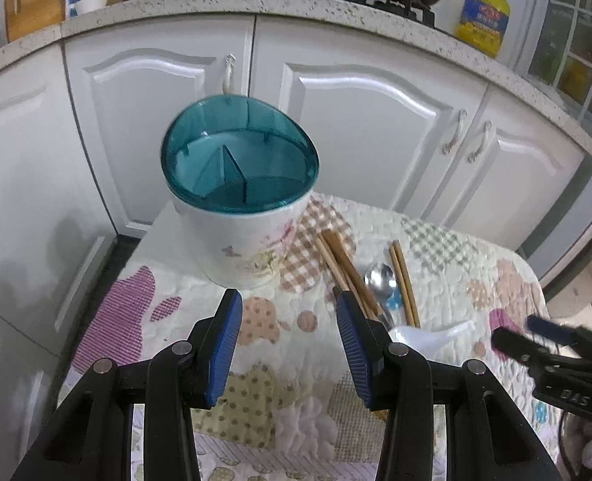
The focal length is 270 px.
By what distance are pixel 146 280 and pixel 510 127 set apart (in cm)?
69.3

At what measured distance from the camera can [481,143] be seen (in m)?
0.452

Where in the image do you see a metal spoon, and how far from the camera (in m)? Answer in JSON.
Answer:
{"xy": [380, 277], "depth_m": 0.269}

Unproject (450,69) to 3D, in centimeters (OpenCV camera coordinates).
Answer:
(27.9, -30.0, 35.5)

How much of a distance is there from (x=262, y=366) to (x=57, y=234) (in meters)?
0.640

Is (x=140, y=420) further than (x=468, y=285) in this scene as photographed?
No

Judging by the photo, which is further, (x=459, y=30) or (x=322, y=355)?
(x=459, y=30)

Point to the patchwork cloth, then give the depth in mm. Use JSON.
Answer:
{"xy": [283, 404], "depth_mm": 189}

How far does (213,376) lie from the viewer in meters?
0.070

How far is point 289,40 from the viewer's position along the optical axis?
0.359 metres

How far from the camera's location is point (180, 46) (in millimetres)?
359

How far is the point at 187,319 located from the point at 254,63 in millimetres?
414

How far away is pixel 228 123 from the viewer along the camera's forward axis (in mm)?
226

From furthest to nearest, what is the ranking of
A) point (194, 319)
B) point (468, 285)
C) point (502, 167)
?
point (502, 167)
point (468, 285)
point (194, 319)

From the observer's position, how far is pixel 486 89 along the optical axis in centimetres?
36.5

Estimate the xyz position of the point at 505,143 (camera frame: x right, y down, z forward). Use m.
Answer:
(0.466, -0.210, 0.442)

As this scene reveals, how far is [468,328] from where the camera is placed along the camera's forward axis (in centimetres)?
25.7

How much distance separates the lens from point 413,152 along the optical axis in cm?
50.2

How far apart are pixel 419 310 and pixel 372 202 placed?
1.275ft
